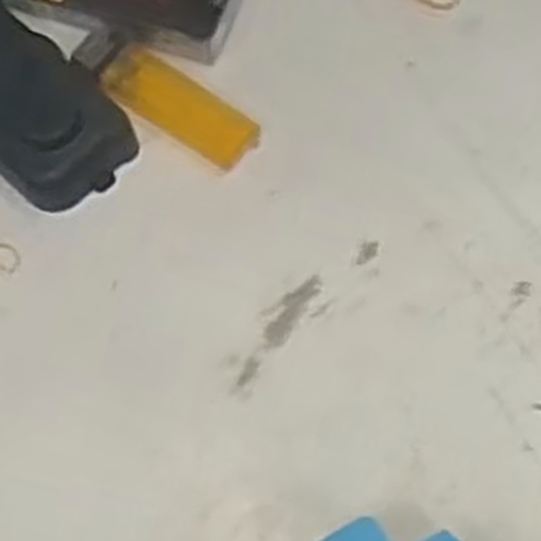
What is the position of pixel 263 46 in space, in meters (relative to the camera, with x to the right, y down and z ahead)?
(-0.003, -0.093, 0.449)

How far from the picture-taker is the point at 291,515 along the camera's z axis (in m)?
0.378

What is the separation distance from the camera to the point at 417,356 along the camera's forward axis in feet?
1.312

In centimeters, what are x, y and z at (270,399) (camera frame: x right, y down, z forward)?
(0.0, 4.8, 39.7)

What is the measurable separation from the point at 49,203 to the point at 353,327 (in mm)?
129

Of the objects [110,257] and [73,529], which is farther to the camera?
[110,257]

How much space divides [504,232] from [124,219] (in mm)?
151

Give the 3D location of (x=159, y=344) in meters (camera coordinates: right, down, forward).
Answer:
(-0.042, 0.028, 0.412)

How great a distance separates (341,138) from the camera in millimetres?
436

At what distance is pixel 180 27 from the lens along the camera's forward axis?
0.444 meters

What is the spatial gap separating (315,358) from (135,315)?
7.2cm

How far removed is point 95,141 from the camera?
41.8 cm

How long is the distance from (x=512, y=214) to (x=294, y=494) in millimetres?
140

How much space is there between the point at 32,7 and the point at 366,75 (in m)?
0.139

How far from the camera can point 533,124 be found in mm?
435

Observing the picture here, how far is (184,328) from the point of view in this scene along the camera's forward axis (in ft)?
1.352

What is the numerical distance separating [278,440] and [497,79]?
0.584ft

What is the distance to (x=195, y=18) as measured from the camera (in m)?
0.443

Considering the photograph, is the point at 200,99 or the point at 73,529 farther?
the point at 200,99

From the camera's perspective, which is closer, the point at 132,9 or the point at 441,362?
the point at 441,362

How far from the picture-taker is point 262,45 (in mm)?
449
